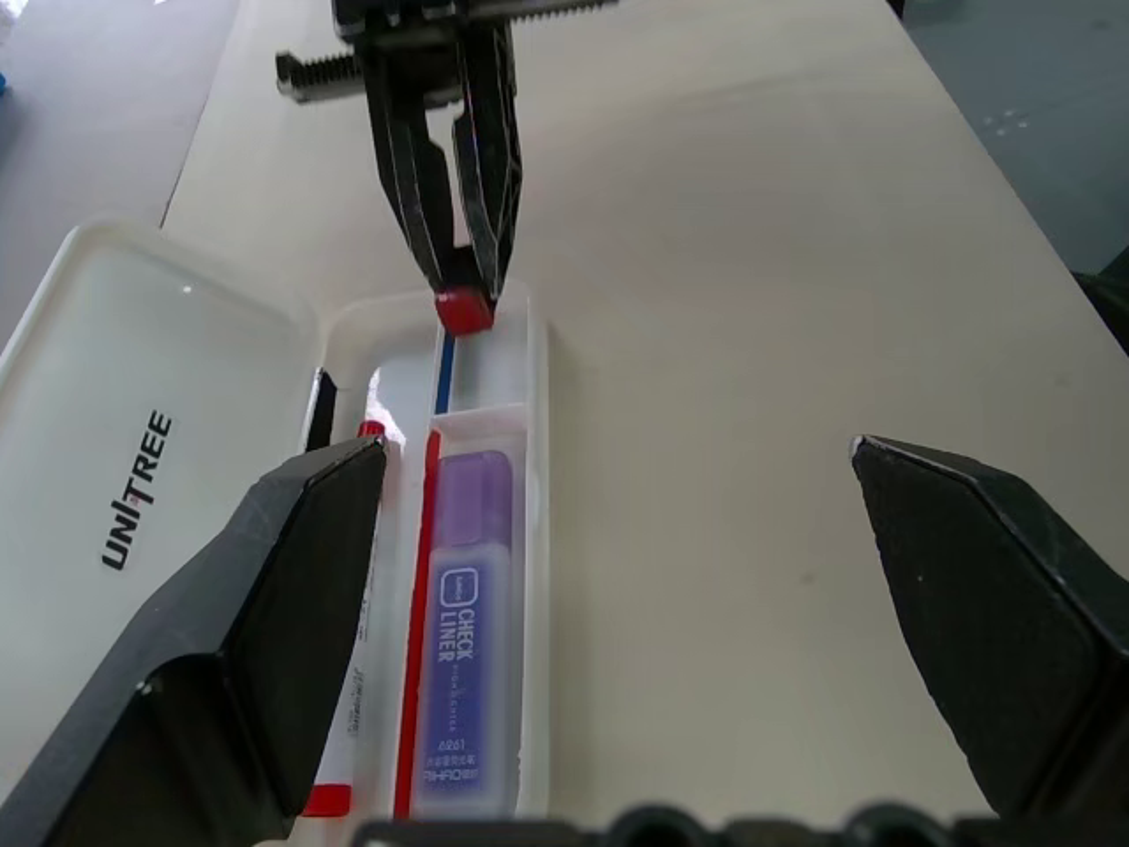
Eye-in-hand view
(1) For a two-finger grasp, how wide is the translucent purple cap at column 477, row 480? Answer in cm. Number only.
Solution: 2.6
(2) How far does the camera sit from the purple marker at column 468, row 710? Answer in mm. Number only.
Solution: 197
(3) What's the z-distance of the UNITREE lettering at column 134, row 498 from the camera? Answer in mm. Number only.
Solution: 214
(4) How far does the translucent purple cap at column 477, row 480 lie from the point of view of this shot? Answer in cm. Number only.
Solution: 23.8
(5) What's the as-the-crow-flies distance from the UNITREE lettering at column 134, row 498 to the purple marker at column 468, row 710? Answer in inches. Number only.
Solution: 4.8
